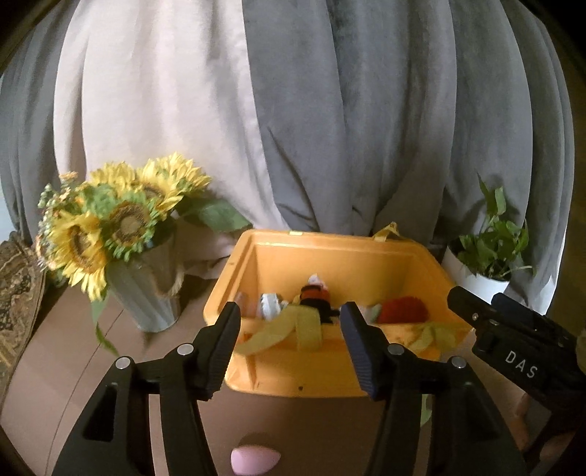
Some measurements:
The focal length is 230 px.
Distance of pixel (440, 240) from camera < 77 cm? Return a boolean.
True

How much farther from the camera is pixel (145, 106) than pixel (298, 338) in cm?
9.5

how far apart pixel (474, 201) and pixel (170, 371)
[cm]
50.0

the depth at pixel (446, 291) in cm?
23.6

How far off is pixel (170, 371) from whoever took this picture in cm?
6.1

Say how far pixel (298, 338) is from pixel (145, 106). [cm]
41.5

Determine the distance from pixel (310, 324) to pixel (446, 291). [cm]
19.5

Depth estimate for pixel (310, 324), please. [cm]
17.4

